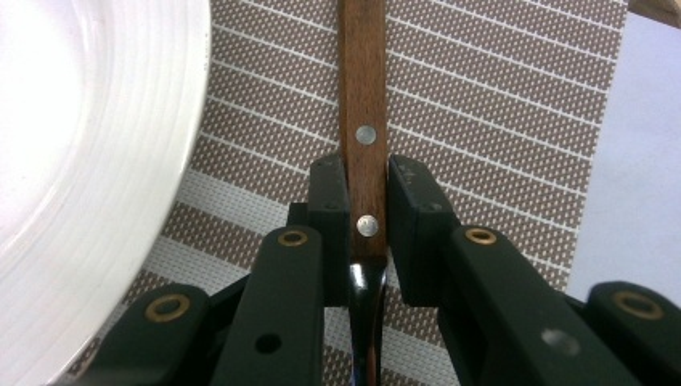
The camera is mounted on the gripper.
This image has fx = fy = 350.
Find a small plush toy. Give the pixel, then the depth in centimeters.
Not in this picture
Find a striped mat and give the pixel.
500,113
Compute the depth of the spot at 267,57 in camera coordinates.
12.2 cm
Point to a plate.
87,161
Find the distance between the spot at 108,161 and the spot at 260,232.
4.5 cm
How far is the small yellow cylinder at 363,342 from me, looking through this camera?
Not visible
